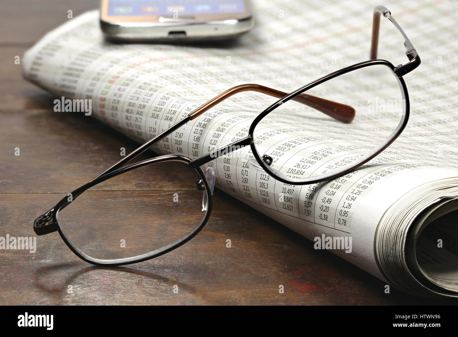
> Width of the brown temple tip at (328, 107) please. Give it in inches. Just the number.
0.2
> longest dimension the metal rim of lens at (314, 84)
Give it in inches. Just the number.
2.0
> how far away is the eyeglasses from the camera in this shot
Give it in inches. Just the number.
9.0
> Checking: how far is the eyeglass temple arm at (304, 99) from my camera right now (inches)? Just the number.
10.1
